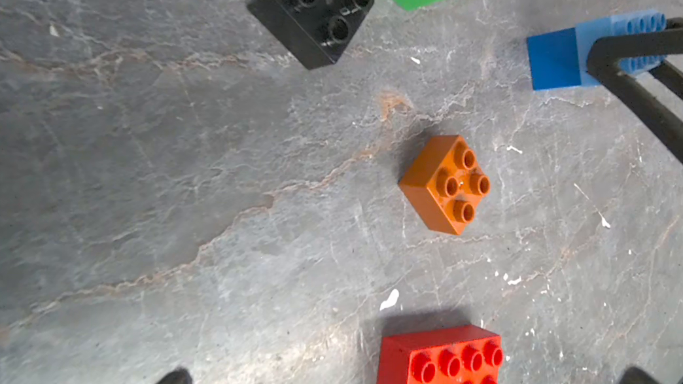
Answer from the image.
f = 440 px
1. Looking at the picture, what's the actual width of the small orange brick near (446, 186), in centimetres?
Maybe 3.5 centimetres.
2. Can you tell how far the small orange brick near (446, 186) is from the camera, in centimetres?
It's about 19.0 centimetres away.
